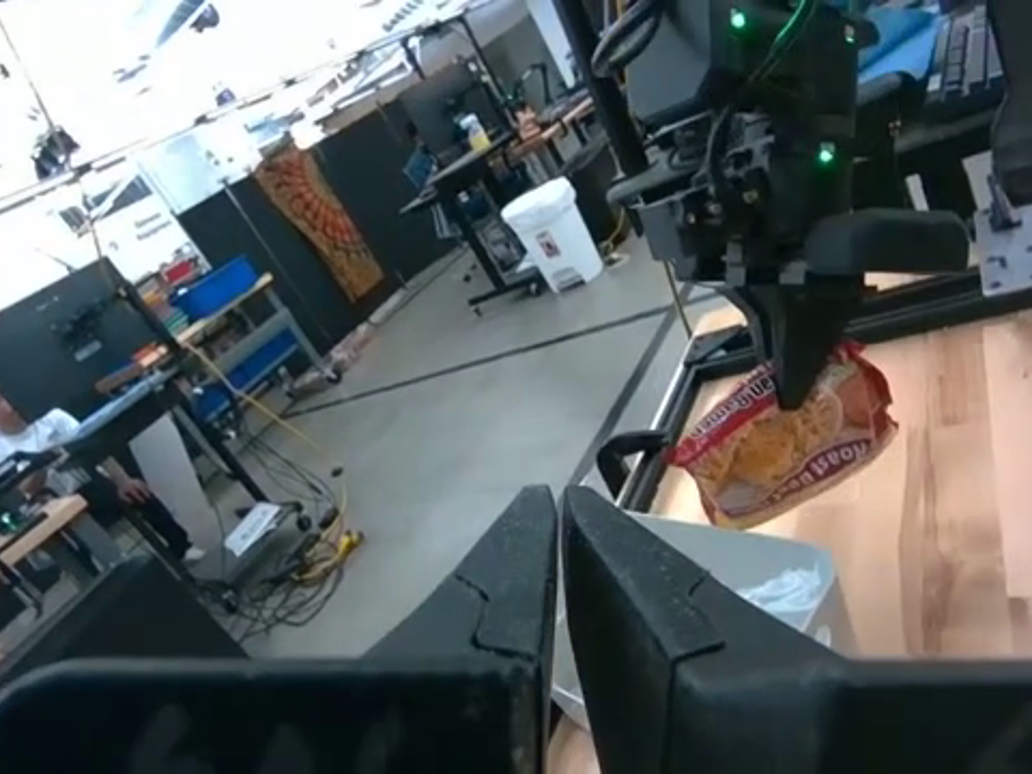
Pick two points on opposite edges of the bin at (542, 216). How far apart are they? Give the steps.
Actual size ≈ 43.4 cm
Edge pixels: (527, 251), (582, 224)
Size in the image = sqrt((582 - 527)^2 + (251 - 224)^2) = 61 px
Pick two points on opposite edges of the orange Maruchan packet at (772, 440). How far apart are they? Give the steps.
Actual size ≈ 12.1 cm
Edge pixels: (699, 487), (880, 374)
Size in the image = sqrt((880 - 699)^2 + (487 - 374)^2) = 213 px
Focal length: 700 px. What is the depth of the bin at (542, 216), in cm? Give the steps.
Depth = focal length * actual size / size in the image = 700 * 43.4 / 61 = 498.0 cm
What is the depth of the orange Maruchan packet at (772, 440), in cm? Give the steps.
Depth = focal length * actual size / size in the image = 700 * 12.1 / 213 = 39.8 cm
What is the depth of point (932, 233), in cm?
30.3
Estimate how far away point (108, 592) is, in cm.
232.9
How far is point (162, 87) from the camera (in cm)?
511.5
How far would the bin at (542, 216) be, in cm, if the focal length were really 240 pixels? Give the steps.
Depth = focal length * actual size / size in the image = 240 * 43.4 / 61 = 170.8 cm
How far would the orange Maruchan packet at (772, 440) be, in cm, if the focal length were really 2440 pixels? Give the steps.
Depth = focal length * actual size / size in the image = 2440 * 12.1 / 213 = 138.6 cm
